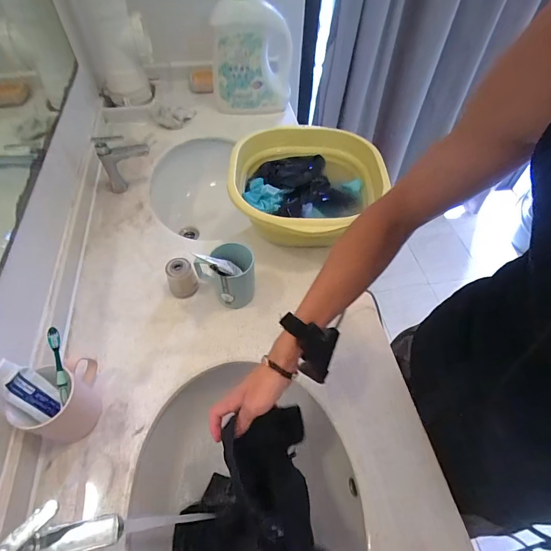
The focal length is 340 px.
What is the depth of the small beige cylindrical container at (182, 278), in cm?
66.3
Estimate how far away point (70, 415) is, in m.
0.47
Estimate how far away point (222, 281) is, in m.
0.59
